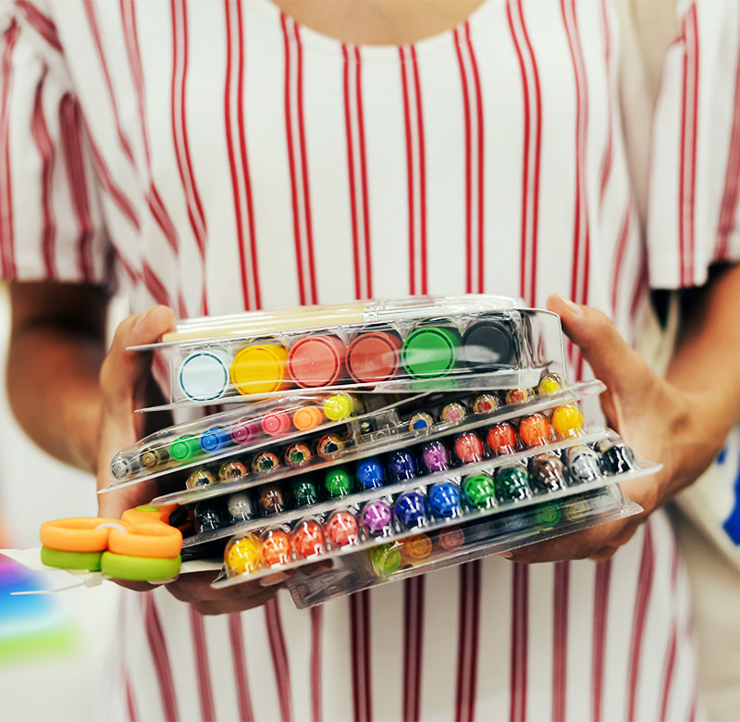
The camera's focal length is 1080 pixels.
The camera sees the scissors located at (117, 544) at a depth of 47.5 centimetres.
